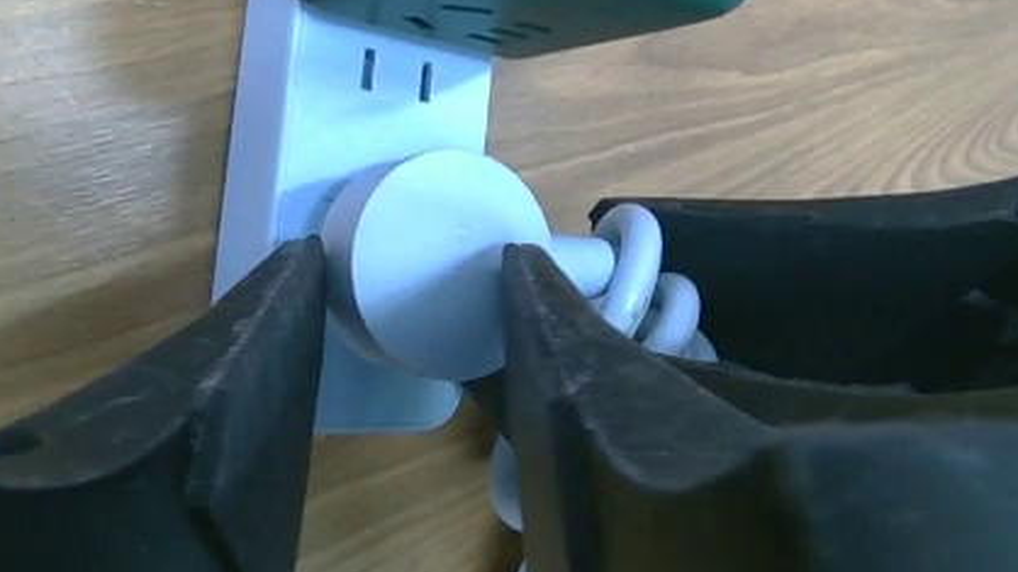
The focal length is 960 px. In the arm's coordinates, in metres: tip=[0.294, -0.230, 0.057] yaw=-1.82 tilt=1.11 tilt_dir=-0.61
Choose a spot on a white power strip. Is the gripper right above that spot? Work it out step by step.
White power strip: at (337, 101)
Where the gripper would land: (412, 261)
Gap right in the picture ≈ 0.000 m
Gap up in the picture ≈ 0.029 m
Picture right, in the arm's axes = (cos(yaw), sin(yaw)) = (cos(-1.82), sin(-1.82)) = (-0.247, -0.969)
Picture up, in the arm's axes = (-sin(yaw), cos(yaw)) = (0.969, -0.247)
Move = gap right · picture right + gap up · picture up = 0.000 · (-0.247, -0.969) + 0.029 · (0.969, -0.247) = (0.028, -0.007) m
New position = tip + move = (0.294, -0.230) + (0.028, -0.007) = (0.322, -0.237) m
Distance to move = √(0.028² + (-0.007)²) = 0.029 m
Lined up (within 0.02 m)? 0.029 ≥ 0.02, so no
